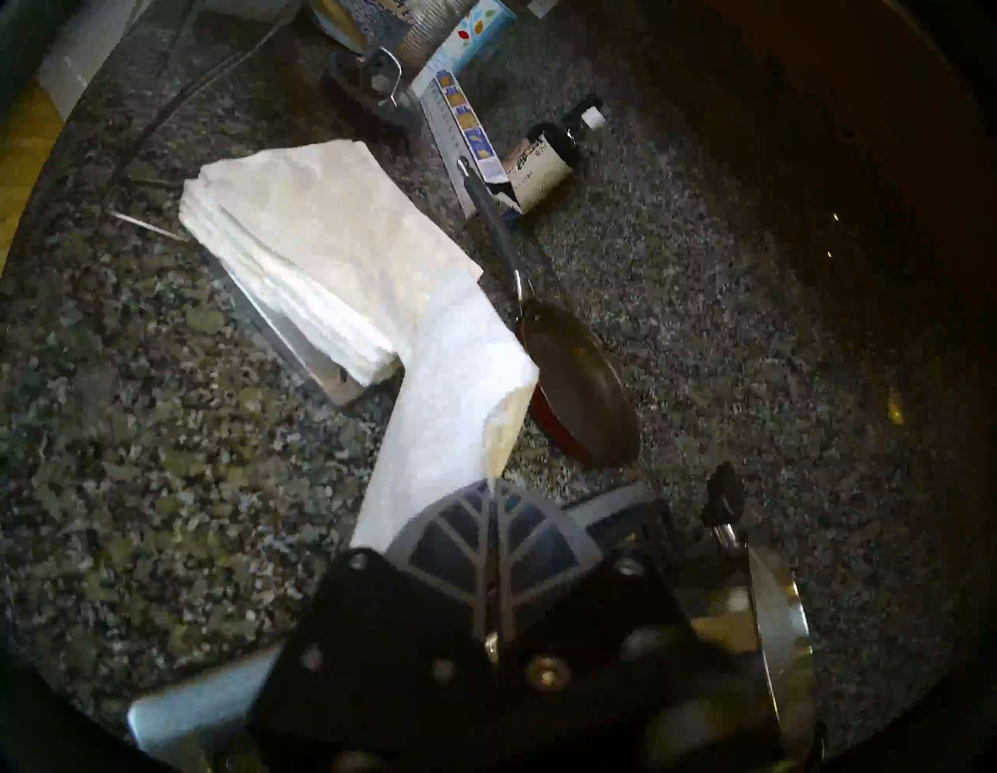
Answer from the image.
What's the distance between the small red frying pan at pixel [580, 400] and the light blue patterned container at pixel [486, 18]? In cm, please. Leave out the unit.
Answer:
63.1
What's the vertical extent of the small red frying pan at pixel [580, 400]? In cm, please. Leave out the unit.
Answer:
3.6
